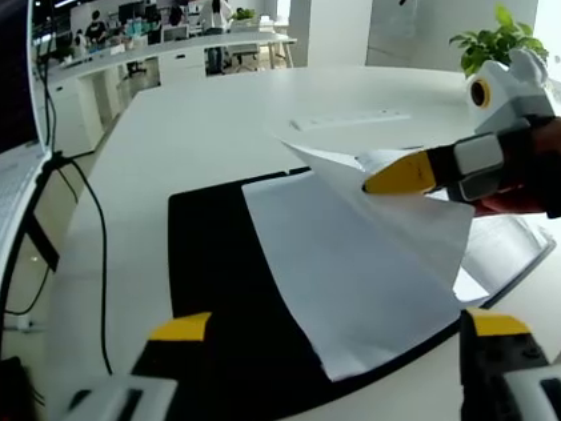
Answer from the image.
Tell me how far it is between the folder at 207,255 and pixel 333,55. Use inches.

117 in

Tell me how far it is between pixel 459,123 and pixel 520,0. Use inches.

91 in

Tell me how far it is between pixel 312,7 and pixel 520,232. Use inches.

111 in

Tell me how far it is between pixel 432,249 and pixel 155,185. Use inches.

16 in

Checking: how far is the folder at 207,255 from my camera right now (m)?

0.31 m

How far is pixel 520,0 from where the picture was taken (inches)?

48 in

